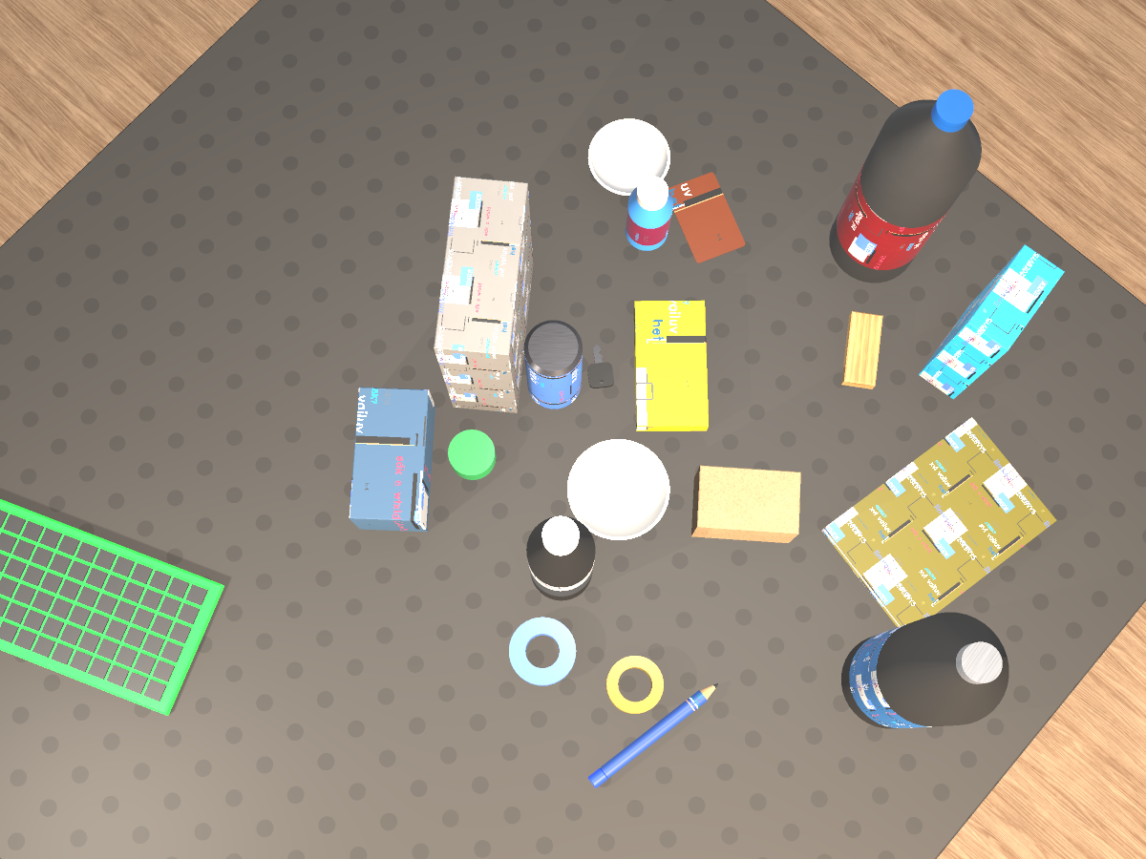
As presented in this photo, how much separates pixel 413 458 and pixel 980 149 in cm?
57.1

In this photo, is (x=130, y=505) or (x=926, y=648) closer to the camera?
(x=926, y=648)

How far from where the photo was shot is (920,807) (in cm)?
131.3

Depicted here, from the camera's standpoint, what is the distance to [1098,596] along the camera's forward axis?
135.7cm

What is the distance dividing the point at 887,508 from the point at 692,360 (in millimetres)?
235

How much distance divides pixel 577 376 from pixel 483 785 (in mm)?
391

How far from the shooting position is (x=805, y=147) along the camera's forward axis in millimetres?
1456

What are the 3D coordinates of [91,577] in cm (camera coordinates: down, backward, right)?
(14.1, -133.9, -45.6)

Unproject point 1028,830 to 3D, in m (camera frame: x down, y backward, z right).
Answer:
(0.625, -2.199, 0.708)

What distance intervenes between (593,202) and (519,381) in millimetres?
206

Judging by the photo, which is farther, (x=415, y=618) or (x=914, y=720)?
(x=415, y=618)

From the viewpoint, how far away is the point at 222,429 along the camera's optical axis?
138.8cm

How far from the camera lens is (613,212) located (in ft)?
4.723

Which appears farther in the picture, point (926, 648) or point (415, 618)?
point (415, 618)

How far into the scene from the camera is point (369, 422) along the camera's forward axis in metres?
1.319

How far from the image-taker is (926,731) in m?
1.328

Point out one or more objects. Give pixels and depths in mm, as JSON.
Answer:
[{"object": "marker", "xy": [650, 736], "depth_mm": 1313}]

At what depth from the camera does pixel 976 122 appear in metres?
2.458
